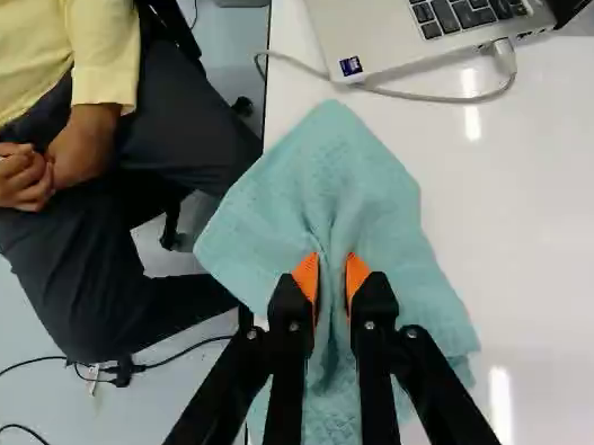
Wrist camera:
The actual distance between the green towel seen at [348, 189] and pixel [390, 190] is close to 3.4 cm.
From the viewpoint of this photo, the green towel seen at [348, 189] is 19.5 cm away.
Looking at pixel [390, 190] and pixel [107, 331], the one further back is pixel [107, 331].
In terms of distance to the camera, between pixel [42, 7] and pixel [406, 255] the larger belongs to pixel [42, 7].
The camera is separated from pixel [471, 358] by 18.8 cm.
The camera sees pixel [498, 193] at a depth of 20.8 cm.
